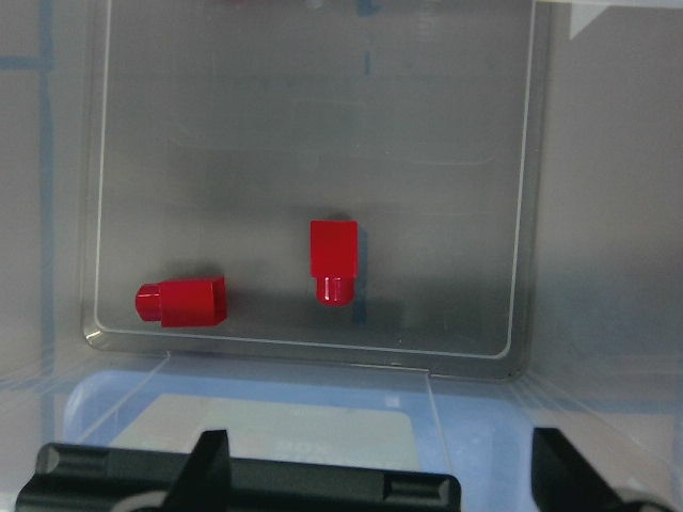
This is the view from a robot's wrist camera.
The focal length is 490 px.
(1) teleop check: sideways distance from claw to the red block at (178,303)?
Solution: 11.9 cm left
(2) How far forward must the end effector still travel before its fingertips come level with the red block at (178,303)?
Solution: about 15.8 cm
